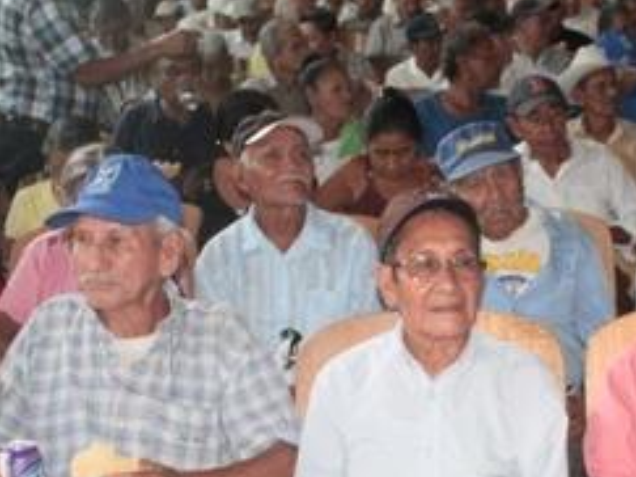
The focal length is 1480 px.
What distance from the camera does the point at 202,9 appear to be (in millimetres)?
10930

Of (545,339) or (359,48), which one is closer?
(545,339)

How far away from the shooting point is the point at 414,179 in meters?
4.53

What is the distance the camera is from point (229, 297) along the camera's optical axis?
3617 millimetres

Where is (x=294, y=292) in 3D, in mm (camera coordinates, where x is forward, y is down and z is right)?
(3620, 131, -56)

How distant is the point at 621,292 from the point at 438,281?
204 centimetres

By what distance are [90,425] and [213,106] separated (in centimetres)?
382

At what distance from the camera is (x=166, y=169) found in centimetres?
524

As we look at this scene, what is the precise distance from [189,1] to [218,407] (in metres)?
8.48

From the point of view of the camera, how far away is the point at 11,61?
561 centimetres

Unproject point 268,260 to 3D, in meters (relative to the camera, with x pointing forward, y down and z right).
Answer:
(3.64, 0.05, -0.12)

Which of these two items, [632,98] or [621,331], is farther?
[632,98]

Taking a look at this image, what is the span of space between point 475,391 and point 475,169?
1179mm

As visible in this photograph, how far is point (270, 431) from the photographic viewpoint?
264 centimetres

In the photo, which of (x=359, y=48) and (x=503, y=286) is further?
(x=359, y=48)

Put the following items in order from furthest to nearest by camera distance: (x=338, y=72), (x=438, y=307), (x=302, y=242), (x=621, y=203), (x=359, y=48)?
1. (x=359, y=48)
2. (x=338, y=72)
3. (x=621, y=203)
4. (x=302, y=242)
5. (x=438, y=307)

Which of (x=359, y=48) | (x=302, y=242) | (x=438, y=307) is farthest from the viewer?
(x=359, y=48)

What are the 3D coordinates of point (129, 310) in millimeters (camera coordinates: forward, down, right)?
(2707, 130, -336)

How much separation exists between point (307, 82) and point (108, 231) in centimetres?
307

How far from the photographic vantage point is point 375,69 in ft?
27.9

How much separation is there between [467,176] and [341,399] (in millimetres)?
1214

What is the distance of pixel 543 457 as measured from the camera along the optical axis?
2.47 metres

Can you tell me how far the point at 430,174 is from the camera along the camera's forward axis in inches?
178
